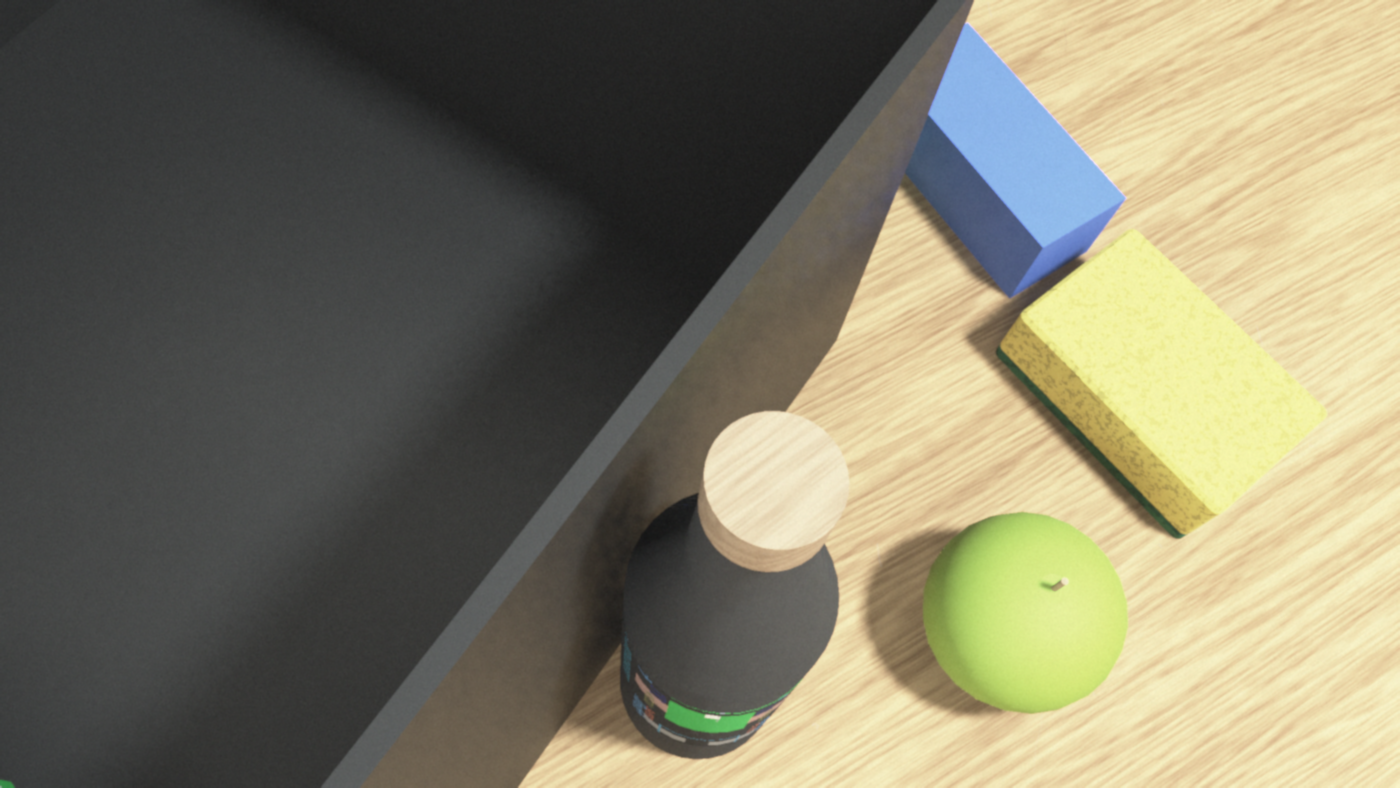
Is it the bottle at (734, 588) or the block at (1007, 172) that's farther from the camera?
block
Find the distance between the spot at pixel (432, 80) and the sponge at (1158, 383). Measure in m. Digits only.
0.343
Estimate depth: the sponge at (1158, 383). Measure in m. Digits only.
0.473
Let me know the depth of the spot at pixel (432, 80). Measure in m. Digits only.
0.533
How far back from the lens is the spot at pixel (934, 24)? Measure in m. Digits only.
0.304
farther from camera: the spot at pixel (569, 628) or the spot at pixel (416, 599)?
spot at pixel (416, 599)
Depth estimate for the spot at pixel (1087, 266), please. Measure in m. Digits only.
0.493
